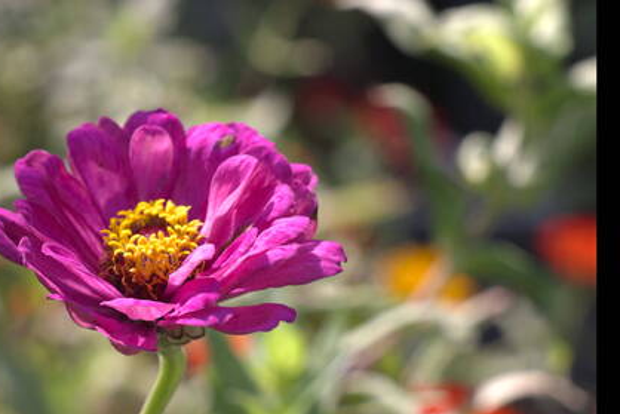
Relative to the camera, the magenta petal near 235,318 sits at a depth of 26.3 centimeters.
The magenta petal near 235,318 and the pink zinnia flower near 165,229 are 3.7 centimeters apart.
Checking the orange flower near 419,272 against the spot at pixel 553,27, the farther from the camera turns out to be the orange flower near 419,272.
